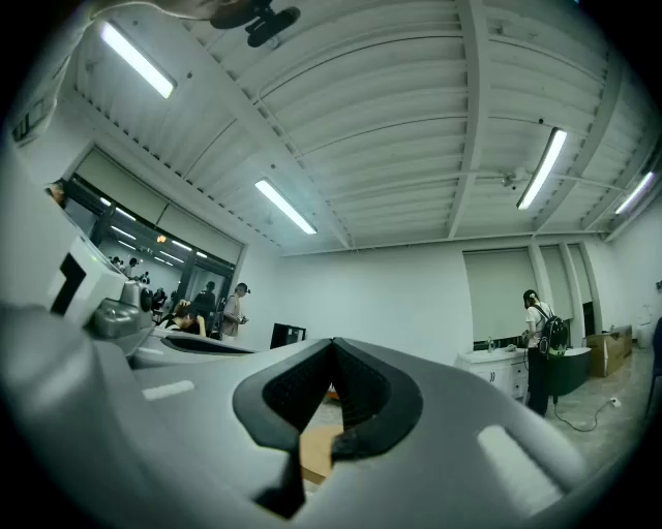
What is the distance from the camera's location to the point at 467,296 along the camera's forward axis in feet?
6.524

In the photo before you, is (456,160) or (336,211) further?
(336,211)

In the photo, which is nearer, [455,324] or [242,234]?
[455,324]

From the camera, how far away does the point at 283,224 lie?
2.957 meters

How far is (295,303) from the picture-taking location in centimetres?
334.3

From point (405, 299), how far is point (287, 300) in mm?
2505

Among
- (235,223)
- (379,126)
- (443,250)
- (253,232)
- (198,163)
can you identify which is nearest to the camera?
(379,126)

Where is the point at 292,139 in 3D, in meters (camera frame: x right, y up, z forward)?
(-0.401, 1.299, 1.401)

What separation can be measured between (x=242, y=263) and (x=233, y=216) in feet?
3.279

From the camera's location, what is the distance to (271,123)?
1218 mm

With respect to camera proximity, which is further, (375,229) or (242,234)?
(242,234)

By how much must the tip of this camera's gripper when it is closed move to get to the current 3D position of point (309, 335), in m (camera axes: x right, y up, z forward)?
(-0.387, -1.408, 2.790)

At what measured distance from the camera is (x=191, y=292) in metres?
2.329

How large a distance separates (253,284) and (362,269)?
2.361 metres

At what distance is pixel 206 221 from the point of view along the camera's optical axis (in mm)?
2493

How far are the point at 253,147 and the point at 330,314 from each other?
289.5 cm

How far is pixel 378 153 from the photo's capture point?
56.79 inches

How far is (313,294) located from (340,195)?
6.756 feet

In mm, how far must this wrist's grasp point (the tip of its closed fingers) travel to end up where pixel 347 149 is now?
1848

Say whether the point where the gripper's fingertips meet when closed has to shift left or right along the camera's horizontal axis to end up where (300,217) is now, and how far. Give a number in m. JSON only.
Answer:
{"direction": "left", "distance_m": 0.388}

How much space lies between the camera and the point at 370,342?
2394 mm

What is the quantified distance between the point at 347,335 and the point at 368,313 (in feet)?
1.802

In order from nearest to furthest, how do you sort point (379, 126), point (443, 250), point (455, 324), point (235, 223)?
point (379, 126) < point (455, 324) < point (443, 250) < point (235, 223)

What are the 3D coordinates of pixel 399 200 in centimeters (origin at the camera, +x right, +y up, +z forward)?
(98.7, 85.4, 201.7)

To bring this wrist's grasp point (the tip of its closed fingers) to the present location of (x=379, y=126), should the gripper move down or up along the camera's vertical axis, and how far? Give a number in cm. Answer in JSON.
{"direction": "up", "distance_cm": 132.2}

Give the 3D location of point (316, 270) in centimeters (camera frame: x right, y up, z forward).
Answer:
(-30.8, -19.8, 346.5)

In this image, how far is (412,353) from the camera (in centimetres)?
204.6
